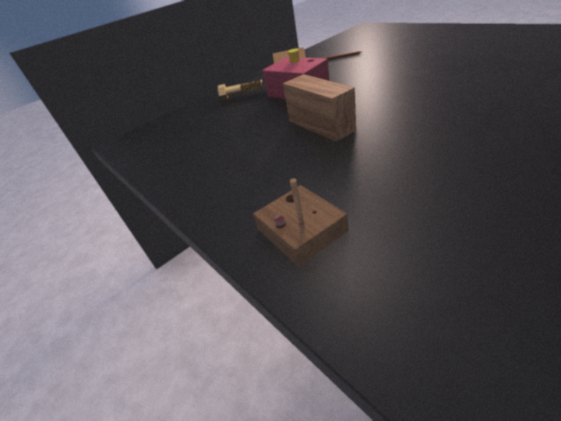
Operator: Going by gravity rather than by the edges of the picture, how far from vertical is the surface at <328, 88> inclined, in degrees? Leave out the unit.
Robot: 90
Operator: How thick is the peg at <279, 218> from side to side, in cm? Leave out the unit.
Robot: 1.2
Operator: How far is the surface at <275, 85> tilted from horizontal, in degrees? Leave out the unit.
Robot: 90
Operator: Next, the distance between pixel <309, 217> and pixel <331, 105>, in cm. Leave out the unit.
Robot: 22.0
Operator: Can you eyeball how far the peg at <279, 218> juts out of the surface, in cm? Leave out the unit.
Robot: 0.9
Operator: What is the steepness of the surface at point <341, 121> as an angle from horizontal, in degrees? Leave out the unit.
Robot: 90
